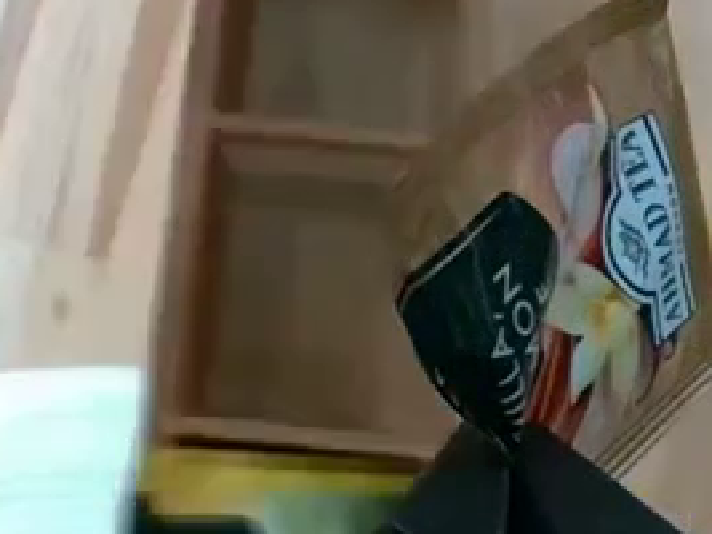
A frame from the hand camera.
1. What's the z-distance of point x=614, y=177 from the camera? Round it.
12 centimetres
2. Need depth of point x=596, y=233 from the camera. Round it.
11 centimetres
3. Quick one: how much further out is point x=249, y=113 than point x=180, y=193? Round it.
5 centimetres
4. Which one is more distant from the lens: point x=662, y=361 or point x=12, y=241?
point x=12, y=241
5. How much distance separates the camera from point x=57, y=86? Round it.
29 centimetres
